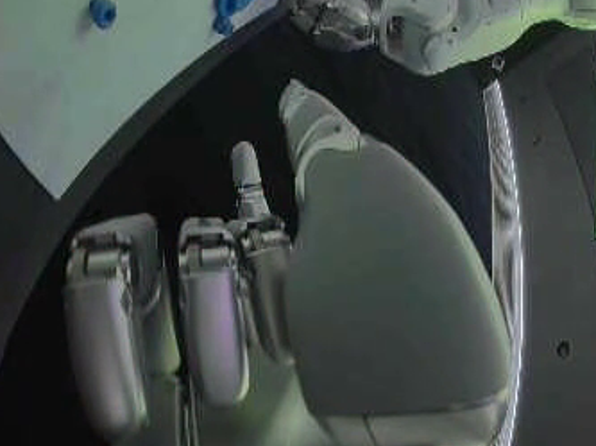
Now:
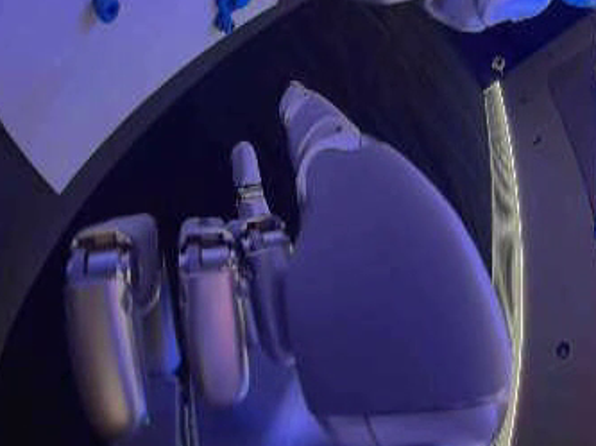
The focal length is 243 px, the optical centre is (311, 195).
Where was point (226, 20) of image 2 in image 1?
[225, 22]
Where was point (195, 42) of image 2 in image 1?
[195, 44]
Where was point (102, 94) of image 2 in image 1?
[103, 97]
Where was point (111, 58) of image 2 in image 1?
[111, 62]
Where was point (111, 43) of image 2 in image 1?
[111, 48]
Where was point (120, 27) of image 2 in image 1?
[119, 33]
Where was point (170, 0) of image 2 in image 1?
[170, 4]
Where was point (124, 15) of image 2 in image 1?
[121, 20]
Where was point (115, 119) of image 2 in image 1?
[115, 121]
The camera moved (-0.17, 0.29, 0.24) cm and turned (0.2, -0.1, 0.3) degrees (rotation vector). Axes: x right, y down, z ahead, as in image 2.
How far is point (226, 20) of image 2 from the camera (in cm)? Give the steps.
In image 1: (225, 22)
Lens distortion: too large to triangulate
Estimated depth ≈ 25.4 cm
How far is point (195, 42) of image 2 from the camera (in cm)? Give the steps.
In image 1: (195, 44)
Lens distortion: too large to triangulate
Estimated depth ≈ 24.8 cm
